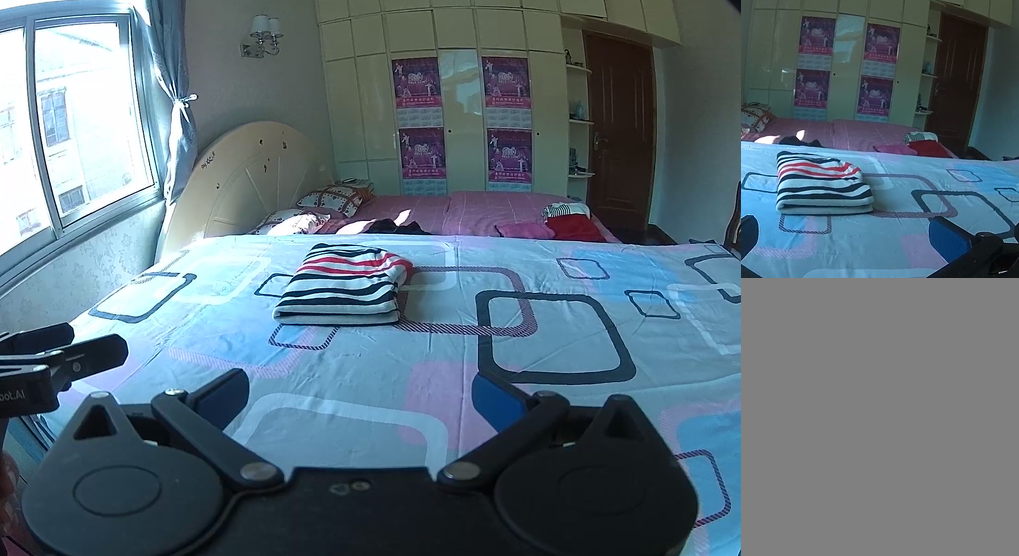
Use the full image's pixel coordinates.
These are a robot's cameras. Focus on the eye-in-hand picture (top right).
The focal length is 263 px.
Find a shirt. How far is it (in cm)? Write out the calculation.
Pixel: (822, 184)
Endpoints: (777, 182), (868, 184)
Span in pixels = √((868 − 777)² + (184 − 182)²) = 91 px
Real span ≈ 21.6 cm
Distance from the camera = focal length × real span ÷ span in pixels = 263 × 21.6 ÷ 91 = 62.4 cm
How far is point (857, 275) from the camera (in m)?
0.396
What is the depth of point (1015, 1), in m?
2.652
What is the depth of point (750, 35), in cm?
265.2
